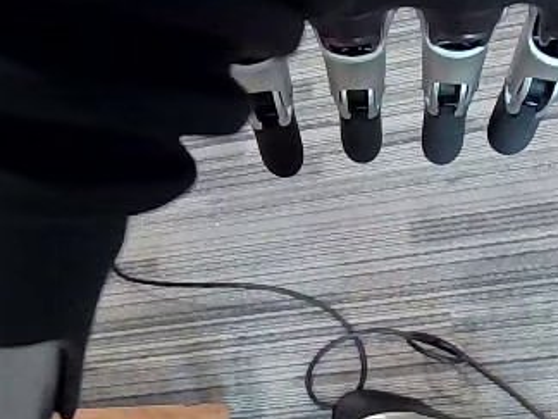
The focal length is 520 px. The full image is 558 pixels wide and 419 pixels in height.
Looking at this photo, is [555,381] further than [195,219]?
No

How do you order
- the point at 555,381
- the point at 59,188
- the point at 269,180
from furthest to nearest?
the point at 269,180 → the point at 555,381 → the point at 59,188

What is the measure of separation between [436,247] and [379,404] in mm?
195

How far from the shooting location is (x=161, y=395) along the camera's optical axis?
641 mm

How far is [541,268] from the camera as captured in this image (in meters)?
0.547

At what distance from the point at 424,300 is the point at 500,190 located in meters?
0.160

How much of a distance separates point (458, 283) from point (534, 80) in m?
0.465

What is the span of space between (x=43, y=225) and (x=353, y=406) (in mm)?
542

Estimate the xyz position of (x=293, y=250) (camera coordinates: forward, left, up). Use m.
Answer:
(0.654, -0.019, -0.052)

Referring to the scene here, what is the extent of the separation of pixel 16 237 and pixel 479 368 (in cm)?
56.0

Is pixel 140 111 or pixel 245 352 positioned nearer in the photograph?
pixel 140 111

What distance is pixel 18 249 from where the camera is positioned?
56mm

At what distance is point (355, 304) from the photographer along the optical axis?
1.977 ft

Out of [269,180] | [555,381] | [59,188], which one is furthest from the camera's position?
[269,180]

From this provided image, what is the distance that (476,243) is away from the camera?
58.2cm

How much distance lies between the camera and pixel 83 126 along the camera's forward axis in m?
0.053

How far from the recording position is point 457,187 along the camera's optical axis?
0.614 m

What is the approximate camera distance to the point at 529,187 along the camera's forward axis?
58.5 centimetres

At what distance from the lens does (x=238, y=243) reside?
68.2 cm

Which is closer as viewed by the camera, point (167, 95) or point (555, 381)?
point (167, 95)

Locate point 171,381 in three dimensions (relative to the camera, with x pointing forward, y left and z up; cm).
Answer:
(64.4, 13.3, -21.3)

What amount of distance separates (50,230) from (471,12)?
0.057m

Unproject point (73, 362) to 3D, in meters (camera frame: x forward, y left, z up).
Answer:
(0.071, 0.027, -0.020)
